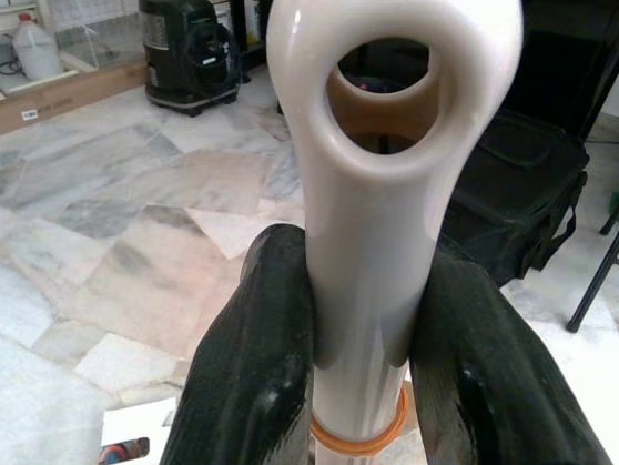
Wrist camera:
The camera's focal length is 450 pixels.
### Which is at a greater distance from the camera, pixel (525, 233) or pixel (375, 128)?
1: pixel (375, 128)
2: pixel (525, 233)
2

### What's the range from the camera to pixel (548, 373)?
1: 8 centimeters
2: 6 centimeters
2

### What's the camera's distance to pixel (103, 400)?
1: 85 centimeters
2: 55 centimeters
1

### how far pixel (103, 400) from pixel (395, 374)
1: 198 centimeters
2: 90 centimeters
3: 435 centimeters
4: 954 centimeters
2

### As seen in the photo, which lies farther from the camera: pixel (368, 226) or pixel (395, 374)?
1: pixel (368, 226)
2: pixel (395, 374)
2

